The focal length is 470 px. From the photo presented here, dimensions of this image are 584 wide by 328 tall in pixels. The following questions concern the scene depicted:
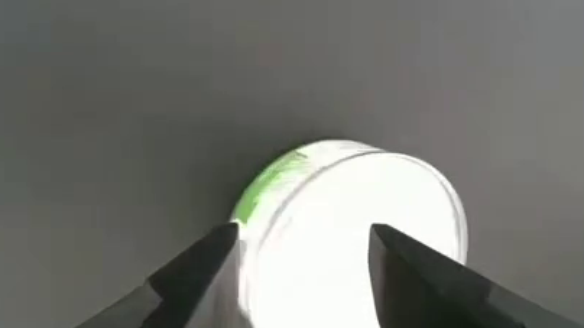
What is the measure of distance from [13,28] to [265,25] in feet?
0.251

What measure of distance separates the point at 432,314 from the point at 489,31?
16.2 cm

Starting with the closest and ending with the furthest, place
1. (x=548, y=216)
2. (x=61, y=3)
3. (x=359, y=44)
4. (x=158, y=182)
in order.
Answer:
1. (x=61, y=3)
2. (x=158, y=182)
3. (x=359, y=44)
4. (x=548, y=216)

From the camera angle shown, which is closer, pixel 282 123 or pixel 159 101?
pixel 159 101

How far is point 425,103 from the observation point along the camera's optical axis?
0.196 meters

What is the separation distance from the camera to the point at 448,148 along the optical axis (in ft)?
0.678

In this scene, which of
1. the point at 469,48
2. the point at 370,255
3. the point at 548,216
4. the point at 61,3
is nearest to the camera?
the point at 370,255

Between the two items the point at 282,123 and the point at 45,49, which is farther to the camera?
the point at 282,123

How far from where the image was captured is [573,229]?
0.258 meters

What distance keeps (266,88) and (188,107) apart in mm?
28

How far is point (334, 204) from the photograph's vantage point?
14.9 centimetres

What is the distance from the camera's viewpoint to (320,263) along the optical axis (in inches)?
5.95

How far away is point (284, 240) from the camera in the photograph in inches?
5.62

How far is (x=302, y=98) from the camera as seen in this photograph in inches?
6.72

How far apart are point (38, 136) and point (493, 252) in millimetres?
206

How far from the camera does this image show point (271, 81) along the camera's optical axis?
164mm

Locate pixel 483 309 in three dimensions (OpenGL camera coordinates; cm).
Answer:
(2.7, -2.1, -6.7)

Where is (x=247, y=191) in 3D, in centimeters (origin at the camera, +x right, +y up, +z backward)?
(-1.6, -1.0, -16.7)

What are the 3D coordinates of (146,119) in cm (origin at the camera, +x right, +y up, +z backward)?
(-4.7, 1.4, -14.8)

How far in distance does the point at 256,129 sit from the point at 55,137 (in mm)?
65

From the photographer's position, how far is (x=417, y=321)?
82 millimetres

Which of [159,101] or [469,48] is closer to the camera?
[159,101]
